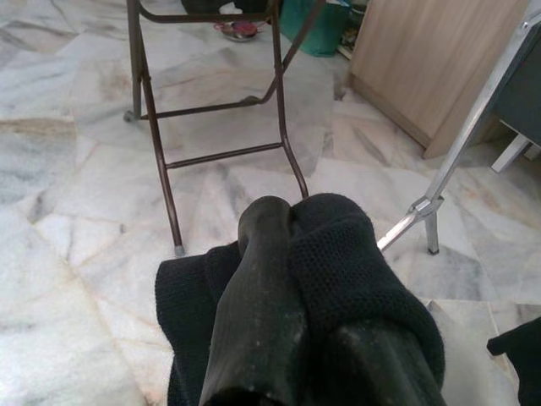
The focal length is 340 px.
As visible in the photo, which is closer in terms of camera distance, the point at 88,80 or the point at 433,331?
the point at 433,331

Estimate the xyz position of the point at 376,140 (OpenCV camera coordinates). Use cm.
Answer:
(39.8, -23.9, 130.1)

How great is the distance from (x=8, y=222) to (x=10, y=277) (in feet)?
0.54

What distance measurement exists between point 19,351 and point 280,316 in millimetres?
852

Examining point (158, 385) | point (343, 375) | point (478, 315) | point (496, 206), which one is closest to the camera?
point (343, 375)

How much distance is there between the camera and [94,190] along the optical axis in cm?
95.1

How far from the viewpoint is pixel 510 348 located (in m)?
0.70

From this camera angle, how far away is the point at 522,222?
1.14m

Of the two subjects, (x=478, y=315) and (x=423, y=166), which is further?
(x=423, y=166)

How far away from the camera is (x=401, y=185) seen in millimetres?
1158

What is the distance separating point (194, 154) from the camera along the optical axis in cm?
110.5

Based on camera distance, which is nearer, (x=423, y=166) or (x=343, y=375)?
(x=343, y=375)

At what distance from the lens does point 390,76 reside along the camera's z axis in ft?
4.29

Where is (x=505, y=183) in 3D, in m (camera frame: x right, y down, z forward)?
(0.866, -0.071, 1.253)

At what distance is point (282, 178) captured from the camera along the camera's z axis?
1091mm

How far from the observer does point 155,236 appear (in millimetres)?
887

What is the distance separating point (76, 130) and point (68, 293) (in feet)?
1.92

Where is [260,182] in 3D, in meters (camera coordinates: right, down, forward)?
(-0.038, -0.065, 1.068)

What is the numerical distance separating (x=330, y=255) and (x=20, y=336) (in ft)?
2.85

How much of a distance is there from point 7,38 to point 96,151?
85.3 cm

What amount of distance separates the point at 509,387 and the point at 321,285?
0.99m

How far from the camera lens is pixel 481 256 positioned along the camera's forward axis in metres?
1.01

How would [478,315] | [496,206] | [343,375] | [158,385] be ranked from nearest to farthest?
1. [343,375]
2. [158,385]
3. [478,315]
4. [496,206]
